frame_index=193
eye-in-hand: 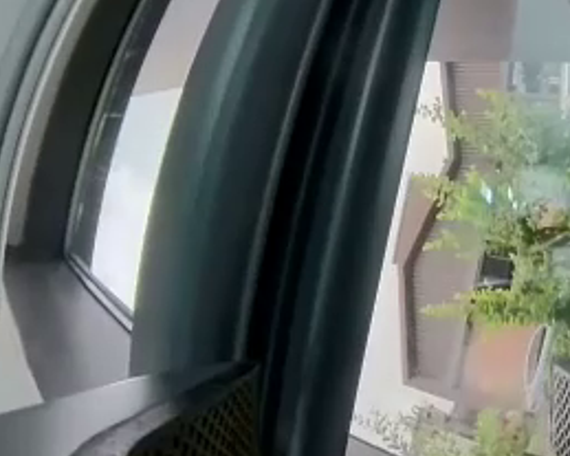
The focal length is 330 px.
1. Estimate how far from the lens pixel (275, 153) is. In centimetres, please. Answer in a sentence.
Along the camera's viewing axis, pixel (275, 153) is 13.0 centimetres out.
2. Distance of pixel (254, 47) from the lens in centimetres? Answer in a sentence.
The range from the camera to pixel (254, 47) is 11.7 centimetres.
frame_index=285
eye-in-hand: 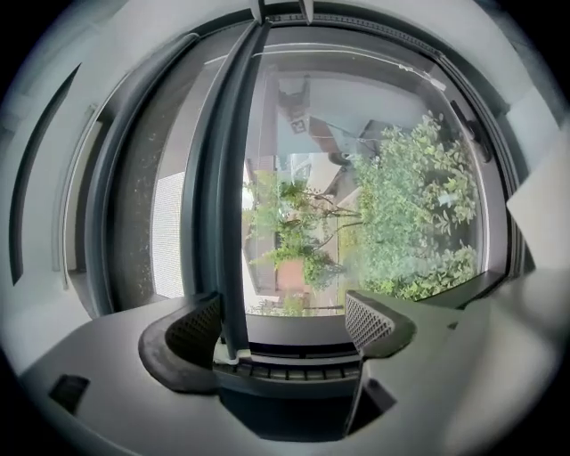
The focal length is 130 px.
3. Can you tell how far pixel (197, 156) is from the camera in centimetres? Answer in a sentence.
The estimated depth of pixel (197, 156) from the camera is 7.4 centimetres.
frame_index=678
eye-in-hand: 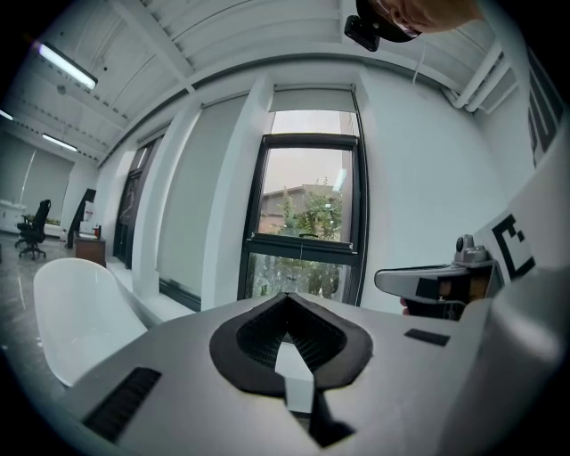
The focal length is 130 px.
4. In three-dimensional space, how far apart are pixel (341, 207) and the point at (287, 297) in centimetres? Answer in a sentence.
The distance of pixel (341, 207) from the point at (287, 297) is about 88.4 centimetres.
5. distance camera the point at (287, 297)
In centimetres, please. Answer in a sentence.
The point at (287, 297) sits 9.9 centimetres from the camera.
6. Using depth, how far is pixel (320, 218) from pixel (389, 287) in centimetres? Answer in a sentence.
Taking depth into account, pixel (320, 218) and pixel (389, 287) are 80.2 centimetres apart.
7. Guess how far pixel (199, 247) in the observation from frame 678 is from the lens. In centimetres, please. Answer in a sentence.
Pixel (199, 247) in the observation from frame 678 sits 85.4 centimetres from the camera.
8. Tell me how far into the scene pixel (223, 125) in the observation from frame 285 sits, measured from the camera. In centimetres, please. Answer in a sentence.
The distance from the camera to pixel (223, 125) in the observation from frame 285 is 7.9 centimetres.
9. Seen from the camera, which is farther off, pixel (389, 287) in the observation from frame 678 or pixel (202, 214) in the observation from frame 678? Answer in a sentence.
Between pixel (389, 287) in the observation from frame 678 and pixel (202, 214) in the observation from frame 678, the object deeper in the scene is pixel (202, 214) in the observation from frame 678.
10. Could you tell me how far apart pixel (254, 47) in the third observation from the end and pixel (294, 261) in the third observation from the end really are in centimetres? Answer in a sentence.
The 3D distance between pixel (254, 47) in the third observation from the end and pixel (294, 261) in the third observation from the end comes to 8.2 centimetres.
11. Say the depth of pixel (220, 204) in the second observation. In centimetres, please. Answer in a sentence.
The distance between the camera and pixel (220, 204) in the second observation comes out to 7.5 centimetres.
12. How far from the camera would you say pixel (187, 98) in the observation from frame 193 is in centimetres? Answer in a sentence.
Looking through the camera, pixel (187, 98) in the observation from frame 193 is about 13.4 centimetres away.
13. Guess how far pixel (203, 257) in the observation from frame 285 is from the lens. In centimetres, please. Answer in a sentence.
The depth of pixel (203, 257) in the observation from frame 285 is 7.4 centimetres.
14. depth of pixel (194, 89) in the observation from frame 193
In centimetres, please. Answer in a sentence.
Along the camera's viewing axis, pixel (194, 89) in the observation from frame 193 is 13.3 centimetres out.
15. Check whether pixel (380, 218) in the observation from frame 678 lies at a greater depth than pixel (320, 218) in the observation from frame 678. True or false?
false
